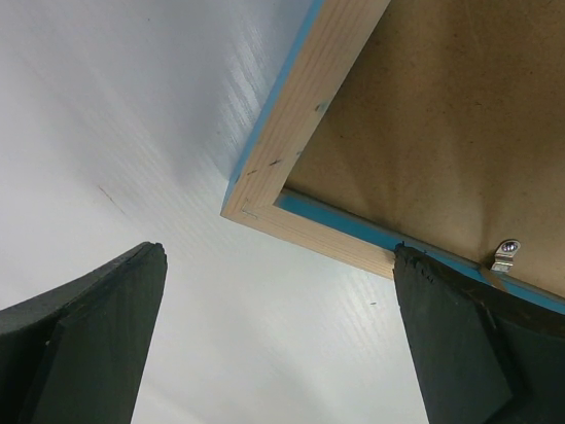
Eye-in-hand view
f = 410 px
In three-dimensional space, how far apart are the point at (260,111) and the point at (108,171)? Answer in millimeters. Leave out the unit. 69
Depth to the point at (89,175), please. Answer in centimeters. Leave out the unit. 16.3
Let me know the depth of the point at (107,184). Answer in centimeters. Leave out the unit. 16.6
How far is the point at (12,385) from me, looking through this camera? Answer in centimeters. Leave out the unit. 6.6
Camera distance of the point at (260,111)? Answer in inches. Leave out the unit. 5.3
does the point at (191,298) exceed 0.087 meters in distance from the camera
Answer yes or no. Yes
